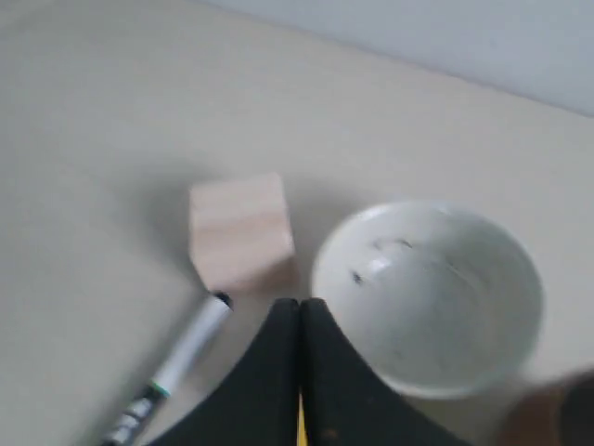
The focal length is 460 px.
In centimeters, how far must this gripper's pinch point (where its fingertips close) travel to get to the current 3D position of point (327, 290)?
15.6

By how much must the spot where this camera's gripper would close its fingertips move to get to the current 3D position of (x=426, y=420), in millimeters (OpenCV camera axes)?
(17, -2, -53)

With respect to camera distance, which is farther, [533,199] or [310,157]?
[310,157]

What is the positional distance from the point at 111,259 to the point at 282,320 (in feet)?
0.949

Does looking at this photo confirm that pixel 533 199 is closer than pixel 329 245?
No

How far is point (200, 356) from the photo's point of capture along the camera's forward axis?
0.300m

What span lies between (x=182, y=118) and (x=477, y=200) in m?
0.284

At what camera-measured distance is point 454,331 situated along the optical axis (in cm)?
28.4

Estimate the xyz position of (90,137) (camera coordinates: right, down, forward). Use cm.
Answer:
(-19.9, -6.6, 44.8)

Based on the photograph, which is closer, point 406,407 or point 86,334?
point 406,407

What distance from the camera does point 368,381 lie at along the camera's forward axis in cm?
7.9

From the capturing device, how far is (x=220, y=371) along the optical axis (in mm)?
293

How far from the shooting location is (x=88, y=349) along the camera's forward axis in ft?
1.017

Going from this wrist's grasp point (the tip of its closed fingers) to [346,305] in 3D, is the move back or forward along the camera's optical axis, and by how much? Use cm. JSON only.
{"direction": "forward", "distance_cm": 17.4}

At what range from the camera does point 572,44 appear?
377 millimetres

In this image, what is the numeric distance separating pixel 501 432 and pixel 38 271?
33.5 cm

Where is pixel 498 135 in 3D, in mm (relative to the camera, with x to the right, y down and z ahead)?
(179, -62, 406)

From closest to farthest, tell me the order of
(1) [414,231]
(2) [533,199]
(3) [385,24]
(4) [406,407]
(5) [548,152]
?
(4) [406,407]
(1) [414,231]
(2) [533,199]
(5) [548,152]
(3) [385,24]

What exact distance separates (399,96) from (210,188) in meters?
0.233

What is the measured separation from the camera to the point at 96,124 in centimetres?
46.0

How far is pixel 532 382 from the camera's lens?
0.276m

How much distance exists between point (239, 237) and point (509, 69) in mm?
311

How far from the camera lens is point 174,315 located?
0.321 meters

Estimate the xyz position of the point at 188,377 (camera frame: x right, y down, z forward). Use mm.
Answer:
(-68, 109, 292)

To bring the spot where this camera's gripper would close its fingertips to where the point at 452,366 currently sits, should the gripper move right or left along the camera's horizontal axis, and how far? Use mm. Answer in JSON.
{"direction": "right", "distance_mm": 90}

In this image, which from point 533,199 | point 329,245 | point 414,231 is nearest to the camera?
point 329,245

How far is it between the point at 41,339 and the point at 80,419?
69mm
